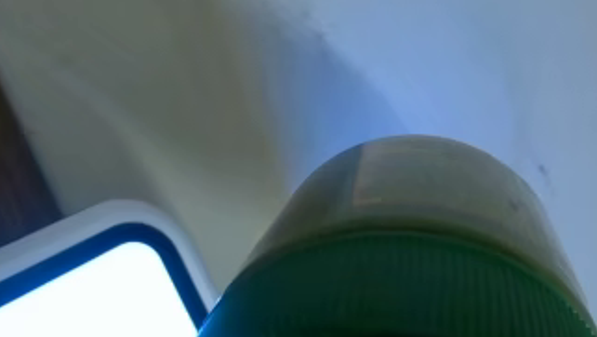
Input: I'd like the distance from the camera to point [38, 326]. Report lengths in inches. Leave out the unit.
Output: 7.0
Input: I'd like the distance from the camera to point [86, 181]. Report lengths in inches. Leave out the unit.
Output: 10.8
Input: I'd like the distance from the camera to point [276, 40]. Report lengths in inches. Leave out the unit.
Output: 8.4
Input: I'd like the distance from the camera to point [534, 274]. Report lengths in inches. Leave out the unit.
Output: 3.0
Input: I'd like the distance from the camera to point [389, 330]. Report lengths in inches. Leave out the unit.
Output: 2.4
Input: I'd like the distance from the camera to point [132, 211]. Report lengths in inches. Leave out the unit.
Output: 7.8
